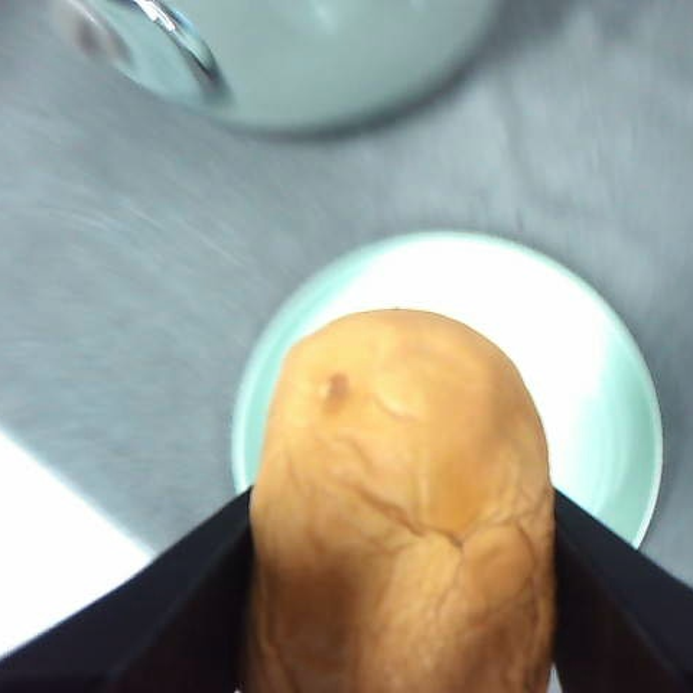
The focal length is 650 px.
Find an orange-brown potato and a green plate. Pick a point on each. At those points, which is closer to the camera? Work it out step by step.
Orange-brown potato: at (404, 498), depth ≈ 9.1 cm
Green plate: at (578, 357), depth ≈ 32.6 cm
Comparison: 9.1 < 32.6
Answer: orange-brown potato
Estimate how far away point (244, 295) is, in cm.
35.9
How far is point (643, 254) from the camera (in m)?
0.347
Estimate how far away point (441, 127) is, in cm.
37.4
